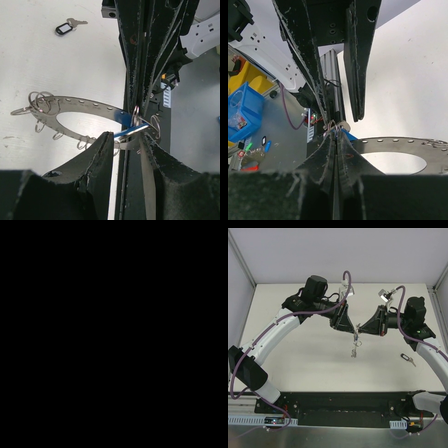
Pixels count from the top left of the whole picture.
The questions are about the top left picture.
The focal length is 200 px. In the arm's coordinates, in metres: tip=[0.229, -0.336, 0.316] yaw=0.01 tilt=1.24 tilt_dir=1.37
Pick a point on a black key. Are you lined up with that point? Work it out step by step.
Black key: at (64, 29)
Where the gripper would land if it went straight down: (50, 159)
Gap right in the picture ≈ -0.006 m (measured in the arm's xy plane; from this camera angle, the point appears right of the landing spot)
Gap up in the picture ≈ 0.295 m
Picture right, in the arm's axes = (cos(yaw), sin(yaw)) = (cos(0.01), sin(0.01)) = (1.000, 0.010)
Picture up, in the arm's axes = (-sin(yaw), cos(yaw)) = (-0.010, 1.000)
Move = gap right × picture right + gap up × picture up = -0.006 × (1.000, 0.010) + 0.295 × (-0.010, 1.000) = (-0.009, 0.295) m
New position = tip + move = (0.229, -0.336) + (-0.009, 0.295) = (0.220, -0.041) m
Length of the move = √((-0.009)² + 0.295²) = 0.295 m
Lined up (within 0.02 m)? 0.295 ≥ 0.02, so no
